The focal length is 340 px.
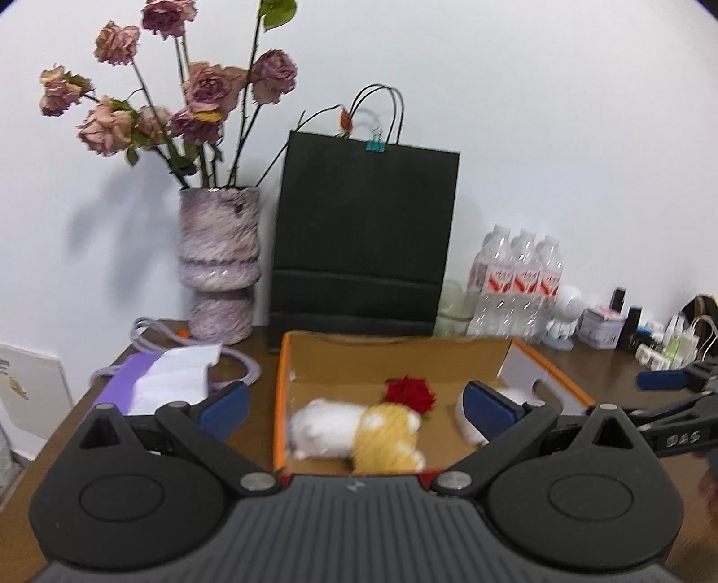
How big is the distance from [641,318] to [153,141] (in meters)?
1.202

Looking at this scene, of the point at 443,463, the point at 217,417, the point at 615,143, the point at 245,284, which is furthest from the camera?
the point at 615,143

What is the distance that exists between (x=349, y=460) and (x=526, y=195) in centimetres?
57.6

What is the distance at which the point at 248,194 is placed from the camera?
17.41 inches

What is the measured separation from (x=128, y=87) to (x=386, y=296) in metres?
0.625

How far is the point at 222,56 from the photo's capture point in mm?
435

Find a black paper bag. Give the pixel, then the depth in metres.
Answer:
[363, 242], 0.473 metres

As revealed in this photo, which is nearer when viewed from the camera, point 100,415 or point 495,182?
point 100,415

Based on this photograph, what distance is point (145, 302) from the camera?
56.6cm

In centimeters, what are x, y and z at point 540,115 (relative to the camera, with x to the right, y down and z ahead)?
(37.1, -37.9, 52.7)

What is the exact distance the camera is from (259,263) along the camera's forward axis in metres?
0.552

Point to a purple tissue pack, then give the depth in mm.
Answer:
[122, 385], 244 mm

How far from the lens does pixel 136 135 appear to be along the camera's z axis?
1.056 ft

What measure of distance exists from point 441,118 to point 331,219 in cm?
28.8

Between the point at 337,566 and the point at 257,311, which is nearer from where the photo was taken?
the point at 337,566

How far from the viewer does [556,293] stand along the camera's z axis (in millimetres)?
600

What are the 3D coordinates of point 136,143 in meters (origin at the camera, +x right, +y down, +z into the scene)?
(-0.283, -0.204, 0.326)

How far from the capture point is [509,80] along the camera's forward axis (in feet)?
1.639

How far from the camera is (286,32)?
43.6 cm
